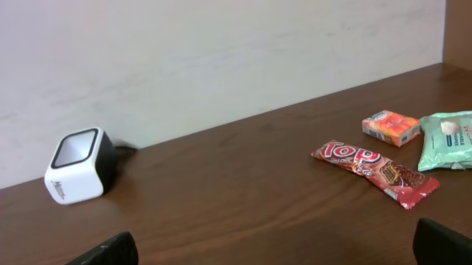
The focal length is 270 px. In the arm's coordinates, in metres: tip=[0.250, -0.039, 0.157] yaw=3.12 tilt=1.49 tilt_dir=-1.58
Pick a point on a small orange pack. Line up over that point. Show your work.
Small orange pack: at (390, 127)
Where the gripper would land: below the picture
Gap right in the picture ≈ 0.160 m
Gap up in the picture ≈ 0.309 m
Picture right, in the arm's axes = (cos(yaw), sin(yaw)) = (cos(3.12), sin(3.12)) = (-1.000, 0.022)
Picture up, in the arm's axes = (-sin(yaw), cos(yaw)) = (-0.022, -1.000)
Move = gap right × picture right + gap up × picture up = 0.160 × (-1.000, 0.022) + 0.309 × (-0.022, -1.000) = (-0.167, -0.305) m
Target = tip + move = (0.250, -0.039) + (-0.167, -0.305) = (0.083, -0.344) m
Distance to move = √((-0.167)² + (-0.305)²) = 0.348 m
Lined up before moving (within 0.02 m)? 0.348 ≥ 0.02, so no
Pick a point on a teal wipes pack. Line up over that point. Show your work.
Teal wipes pack: at (453, 140)
Where the gripper would land: below the picture
Gap right in the picture ≈ 0.208 m
Gap up in the picture ≈ 0.235 m
Picture right, in the arm's axes = (cos(yaw), sin(yaw)) = (cos(3.12), sin(3.12)) = (-1.000, 0.022)
Picture up, in the arm's axes = (-sin(yaw), cos(yaw)) = (-0.022, -1.000)
Move = gap right × picture right + gap up × picture up = 0.208 × (-1.000, 0.022) + 0.235 × (-0.022, -1.000) = (-0.213, -0.230) m
Target = tip + move = (0.250, -0.039) + (-0.213, -0.230) = (0.037, -0.269) m
Distance to move = √((-0.213)² + (-0.230)²) = 0.313 m
Lined up before moving (within 0.02 m)? 0.313 ≥ 0.02, so no
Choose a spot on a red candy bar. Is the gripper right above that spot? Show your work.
Red candy bar: at (376, 172)
Where the gripper would land: below the picture
Gap right in the picture ≈ 0.109 m
Gap up in the picture ≈ 0.221 m
Picture right, in the arm's axes = (cos(yaw), sin(yaw)) = (cos(3.12), sin(3.12)) = (-1.000, 0.022)
Picture up, in the arm's axes = (-sin(yaw), cos(yaw)) = (-0.022, -1.000)
Move = gap right × picture right + gap up × picture up = 0.109 × (-1.000, 0.022) + 0.221 × (-0.022, -1.000) = (-0.114, -0.219) m
Target = tip + move = (0.250, -0.039) + (-0.114, -0.219) = (0.136, -0.258) m
Distance to move = √((-0.114)² + (-0.219)²) = 0.247 m
Lined up (within 0.02 m)? 0.247 ≥ 0.02, so no
